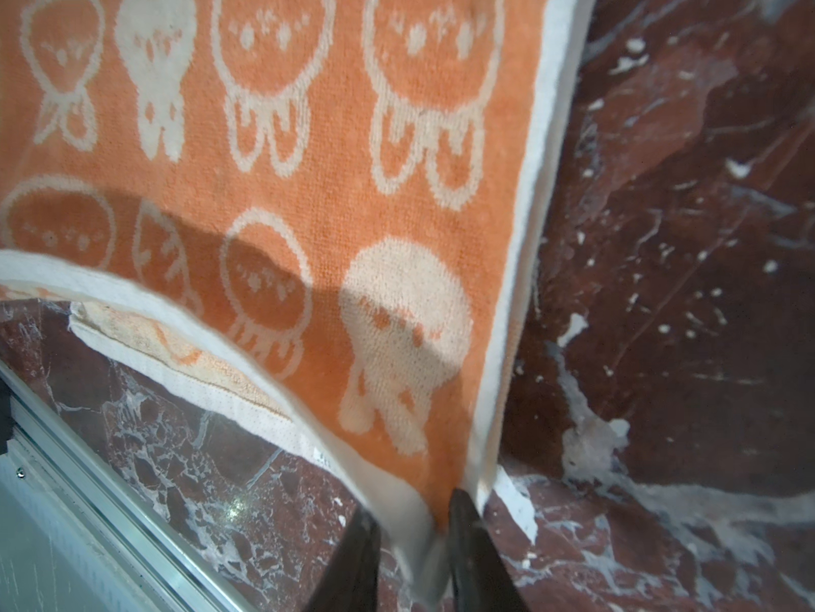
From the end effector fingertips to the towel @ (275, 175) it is 10.8 cm.
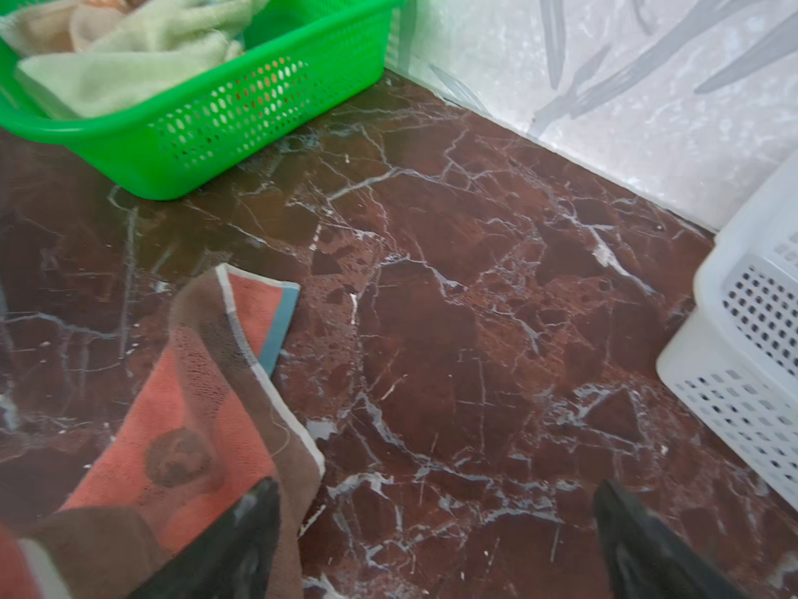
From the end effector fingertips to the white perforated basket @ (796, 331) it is 39.3 cm.
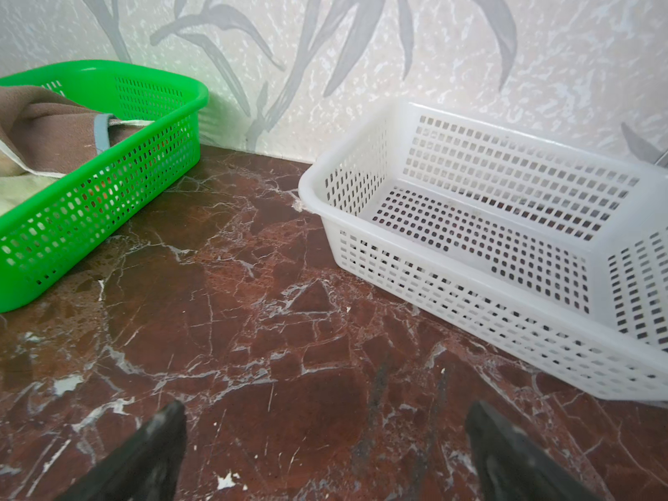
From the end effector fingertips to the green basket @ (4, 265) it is 31.0 cm.
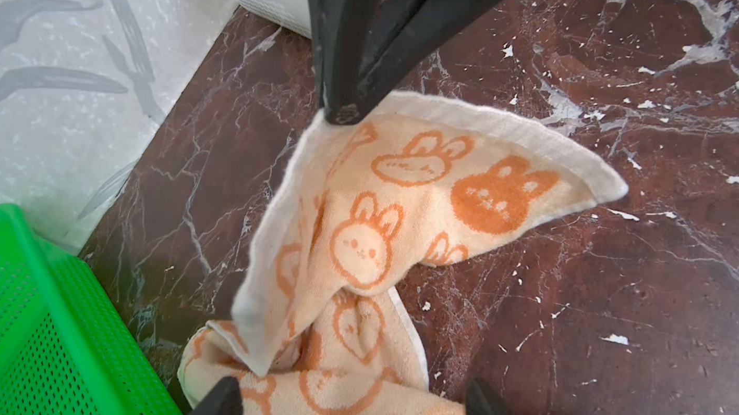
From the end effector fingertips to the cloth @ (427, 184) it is 13.8 cm.
